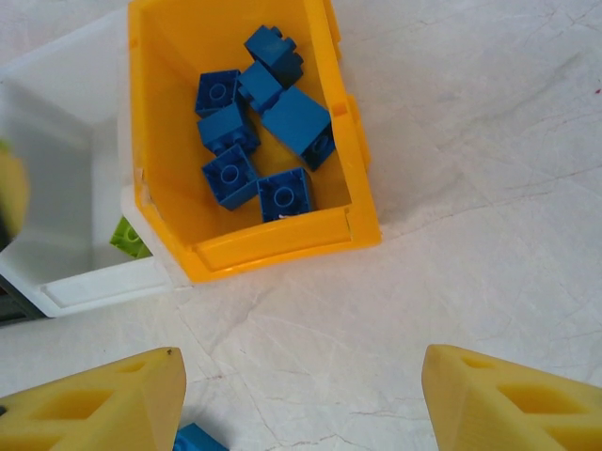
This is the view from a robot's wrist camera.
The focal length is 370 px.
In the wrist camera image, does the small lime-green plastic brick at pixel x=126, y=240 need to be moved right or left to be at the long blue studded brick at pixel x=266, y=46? right
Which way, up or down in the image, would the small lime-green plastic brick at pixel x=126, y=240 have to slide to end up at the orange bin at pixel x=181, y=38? up
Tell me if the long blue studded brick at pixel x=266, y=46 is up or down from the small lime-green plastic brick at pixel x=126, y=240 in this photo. up
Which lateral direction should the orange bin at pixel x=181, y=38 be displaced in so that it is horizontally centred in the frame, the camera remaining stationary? right
